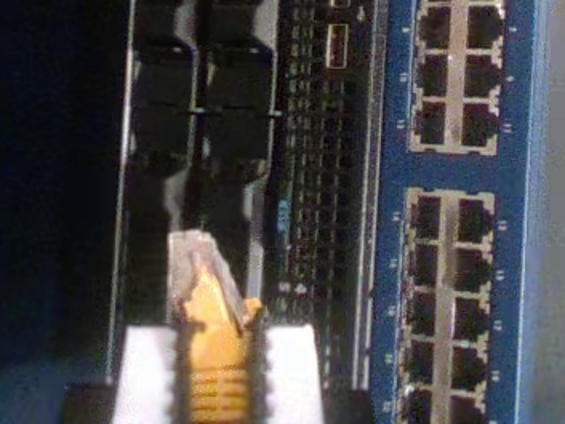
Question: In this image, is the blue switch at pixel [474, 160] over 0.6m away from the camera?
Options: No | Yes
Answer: No

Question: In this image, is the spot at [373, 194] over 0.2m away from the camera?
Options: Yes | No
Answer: Yes

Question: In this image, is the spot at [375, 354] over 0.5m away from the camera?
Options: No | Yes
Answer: No

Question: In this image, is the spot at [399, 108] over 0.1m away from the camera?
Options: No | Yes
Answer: Yes

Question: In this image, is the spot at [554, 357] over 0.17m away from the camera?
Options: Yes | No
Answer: Yes

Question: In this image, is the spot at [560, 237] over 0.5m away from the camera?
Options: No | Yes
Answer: No

